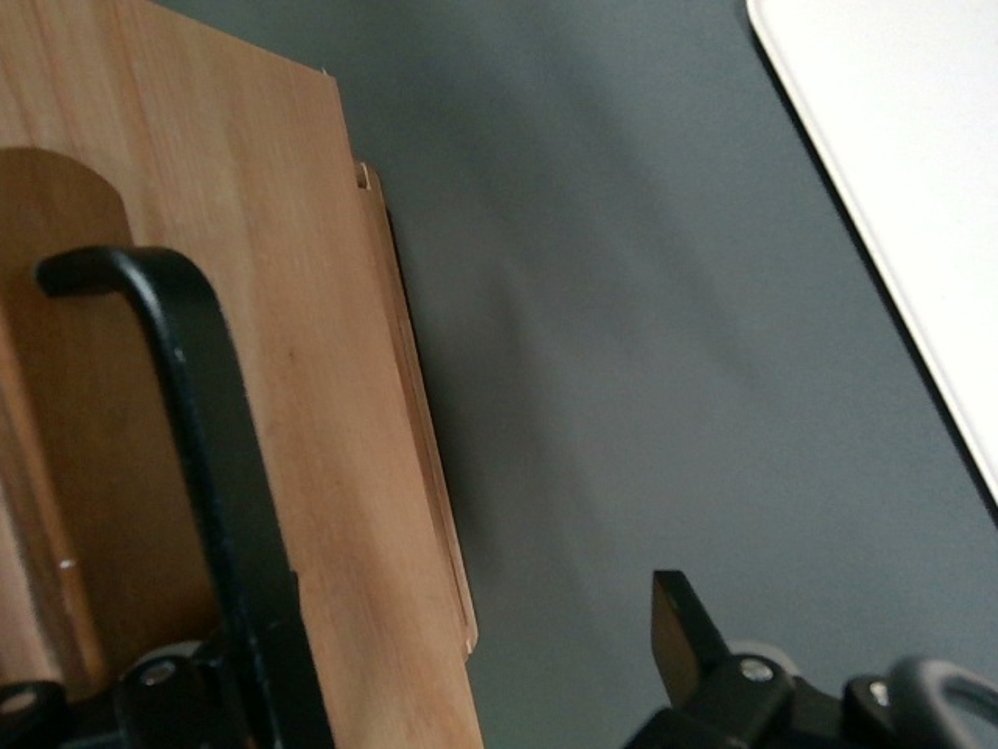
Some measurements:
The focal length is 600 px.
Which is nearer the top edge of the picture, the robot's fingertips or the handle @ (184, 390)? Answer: The handle @ (184, 390)
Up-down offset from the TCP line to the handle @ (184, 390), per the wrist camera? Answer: Up 2.3 inches
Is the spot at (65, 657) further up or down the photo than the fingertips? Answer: Down
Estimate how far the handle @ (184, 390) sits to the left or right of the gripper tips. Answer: Left 1.7 inches
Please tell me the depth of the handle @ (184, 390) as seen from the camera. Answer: 4.0 inches
